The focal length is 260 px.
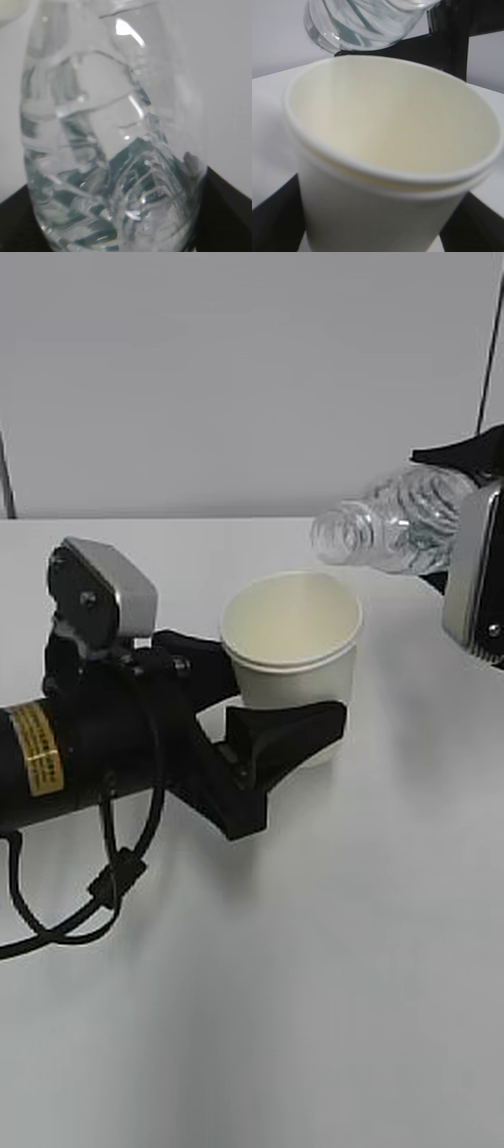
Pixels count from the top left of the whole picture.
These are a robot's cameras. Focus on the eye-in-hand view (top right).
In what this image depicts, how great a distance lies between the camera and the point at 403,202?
64 millimetres

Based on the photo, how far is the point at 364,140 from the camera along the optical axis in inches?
5.09

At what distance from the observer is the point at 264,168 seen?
24.7 cm

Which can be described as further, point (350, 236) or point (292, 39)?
point (292, 39)

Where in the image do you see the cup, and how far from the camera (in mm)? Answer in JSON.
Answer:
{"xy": [391, 136], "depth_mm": 129}

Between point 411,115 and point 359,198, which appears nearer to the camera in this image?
point 359,198

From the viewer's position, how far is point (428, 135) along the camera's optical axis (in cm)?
11.9

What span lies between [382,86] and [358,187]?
0.213 feet

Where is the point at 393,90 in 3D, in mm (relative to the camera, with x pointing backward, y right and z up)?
(-119, 7, 17)

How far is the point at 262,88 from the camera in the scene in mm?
408

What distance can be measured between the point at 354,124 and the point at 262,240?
6.4 centimetres

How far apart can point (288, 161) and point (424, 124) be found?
18.5 cm

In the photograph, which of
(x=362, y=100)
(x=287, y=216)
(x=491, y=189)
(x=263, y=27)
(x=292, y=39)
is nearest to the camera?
(x=287, y=216)

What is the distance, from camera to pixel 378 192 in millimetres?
62

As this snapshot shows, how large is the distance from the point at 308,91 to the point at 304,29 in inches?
18.72

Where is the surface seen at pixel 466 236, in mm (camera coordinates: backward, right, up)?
(-91, 30, -38)

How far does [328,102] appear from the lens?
10.7 cm

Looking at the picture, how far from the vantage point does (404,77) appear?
11.7 centimetres
